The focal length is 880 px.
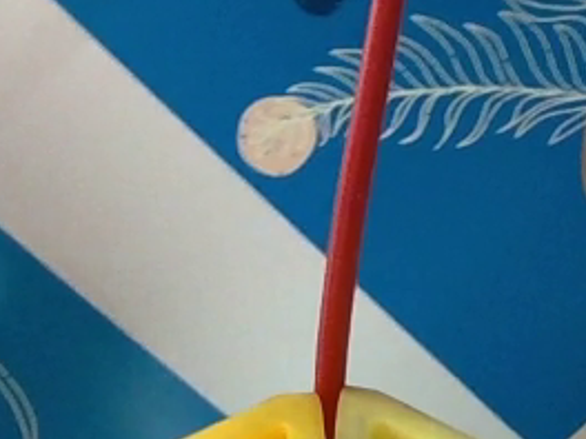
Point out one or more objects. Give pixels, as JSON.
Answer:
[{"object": "red cable", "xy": [354, 171]}]

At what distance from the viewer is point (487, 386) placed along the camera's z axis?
2.000 feet

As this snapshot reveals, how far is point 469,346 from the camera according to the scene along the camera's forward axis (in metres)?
0.60

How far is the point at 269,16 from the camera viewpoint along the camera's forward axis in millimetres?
510

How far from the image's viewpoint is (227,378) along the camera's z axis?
58.7 cm

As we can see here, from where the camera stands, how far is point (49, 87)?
0.51 m

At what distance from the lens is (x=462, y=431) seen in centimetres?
61.8

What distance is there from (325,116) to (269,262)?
0.331ft

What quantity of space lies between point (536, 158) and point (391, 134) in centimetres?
9.7

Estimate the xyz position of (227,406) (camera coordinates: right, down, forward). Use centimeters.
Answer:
(-4.3, 12.3, 59.5)

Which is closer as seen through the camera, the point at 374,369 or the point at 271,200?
the point at 271,200

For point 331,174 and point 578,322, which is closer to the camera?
point 331,174

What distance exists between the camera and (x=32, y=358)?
0.57 metres

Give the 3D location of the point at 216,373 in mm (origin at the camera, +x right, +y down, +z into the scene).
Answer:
(-50, 100, 585)

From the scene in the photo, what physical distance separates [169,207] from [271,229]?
0.214 ft

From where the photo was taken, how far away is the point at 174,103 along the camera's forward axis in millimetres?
522

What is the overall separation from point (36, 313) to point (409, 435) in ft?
1.66

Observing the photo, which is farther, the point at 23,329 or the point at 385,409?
the point at 23,329
